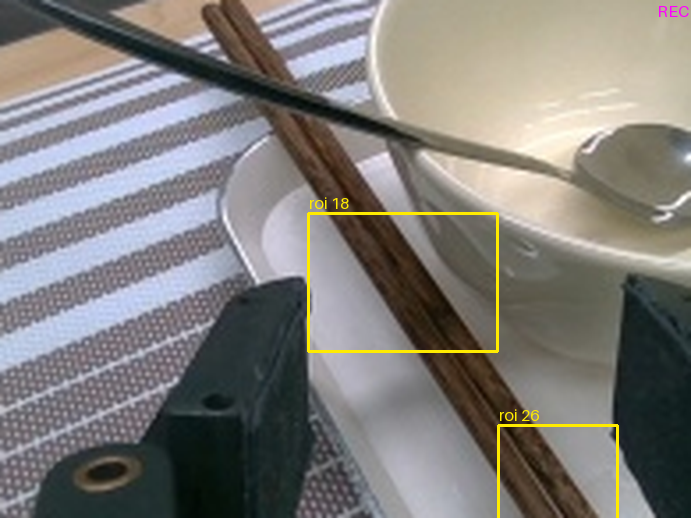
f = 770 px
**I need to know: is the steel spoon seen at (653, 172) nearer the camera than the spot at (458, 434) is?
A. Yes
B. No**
B

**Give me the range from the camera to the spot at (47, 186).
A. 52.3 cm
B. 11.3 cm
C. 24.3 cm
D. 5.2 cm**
C

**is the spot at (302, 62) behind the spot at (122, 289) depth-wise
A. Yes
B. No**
A

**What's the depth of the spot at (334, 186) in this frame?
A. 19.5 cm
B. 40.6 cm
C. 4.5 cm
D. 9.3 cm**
A

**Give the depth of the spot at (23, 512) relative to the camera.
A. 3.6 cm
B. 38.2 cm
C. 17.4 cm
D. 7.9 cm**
C

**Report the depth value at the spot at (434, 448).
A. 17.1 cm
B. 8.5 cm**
A

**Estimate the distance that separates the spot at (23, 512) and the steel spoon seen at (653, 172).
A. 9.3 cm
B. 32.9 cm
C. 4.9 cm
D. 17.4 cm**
D

